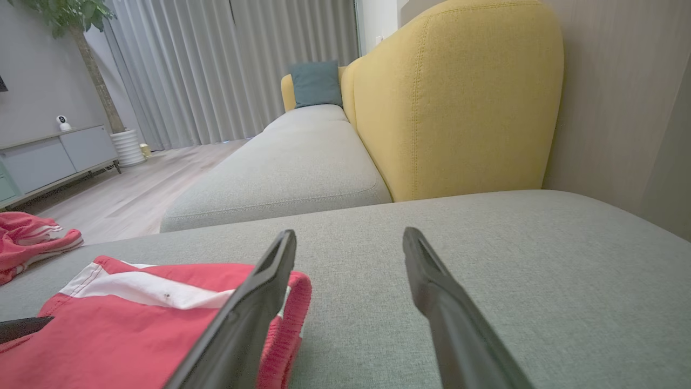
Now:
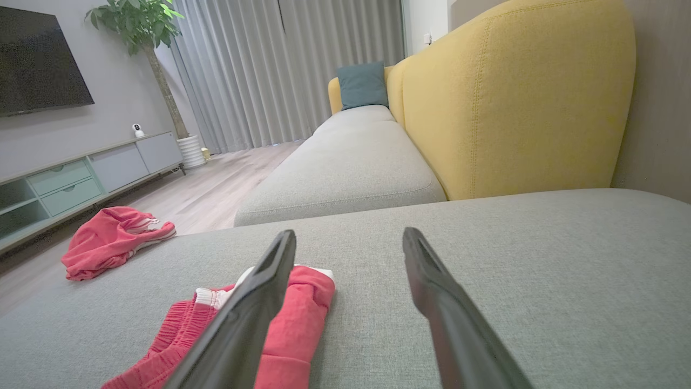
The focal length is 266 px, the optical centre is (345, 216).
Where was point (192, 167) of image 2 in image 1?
[129, 165]
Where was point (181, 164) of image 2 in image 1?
[116, 161]
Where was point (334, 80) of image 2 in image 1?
[287, 77]
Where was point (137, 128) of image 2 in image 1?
[62, 121]
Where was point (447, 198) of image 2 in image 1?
[392, 199]
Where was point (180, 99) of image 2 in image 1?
[115, 89]
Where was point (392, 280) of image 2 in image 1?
[314, 295]
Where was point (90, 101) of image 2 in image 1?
[3, 88]
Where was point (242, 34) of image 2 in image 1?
[187, 23]
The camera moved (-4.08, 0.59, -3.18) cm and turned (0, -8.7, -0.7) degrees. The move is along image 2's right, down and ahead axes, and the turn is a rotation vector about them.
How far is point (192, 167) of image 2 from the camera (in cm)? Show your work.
In image 1: (129, 165)
Lens distortion: small
Without the rotation = (129, 165) rotated by (0, 8.7, 0.7) degrees = (190, 168)
Disparity in x = 190 - 192 = -2 px, too small to triangulate
Depth ~ 322.9 cm
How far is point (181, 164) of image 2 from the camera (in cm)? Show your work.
In image 1: (116, 161)
Lens distortion: small
Without the rotation = (116, 161) rotated by (0, 8.7, 0.7) degrees = (179, 165)
Disparity in x = 179 - 181 = -2 px, too small to triangulate
Depth ~ 305.0 cm
